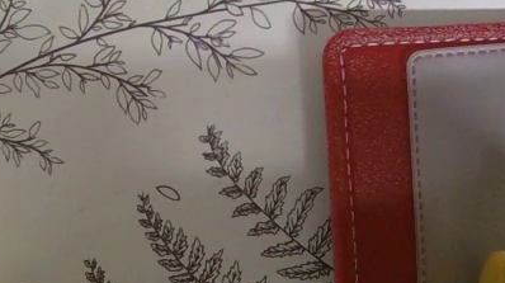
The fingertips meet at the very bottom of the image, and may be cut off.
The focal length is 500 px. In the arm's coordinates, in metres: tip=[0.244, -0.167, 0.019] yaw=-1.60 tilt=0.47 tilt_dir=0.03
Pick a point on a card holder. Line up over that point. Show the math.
Card holder: pixel (368, 211)
Where the gripper would land: (238, 265)
Offset right in the image ~ 0.025 m
Offset up in the image ~ 0.013 m
Image right, in the arm's axes = (cos(yaw), sin(yaw)) = (cos(-1.60), sin(-1.60)) = (-0.029, -1.000)
Image up, in the arm's axes = (-sin(yaw), cos(yaw)) = (1.000, -0.029)
Move = offset right * image right + offset up * image up = 0.025 * (-0.029, -1.000) + 0.013 * (1.000, -0.029) = (0.012, -0.025) m
Target = tip + move = (0.244, -0.167) + (0.012, -0.025) = (0.256, -0.192) m
Distance to move = sqrt(0.012**2 + (-0.025)**2) = 0.028 m
Lined up before moving (within 0.02 m)? 0.028 >= 0.02, so no
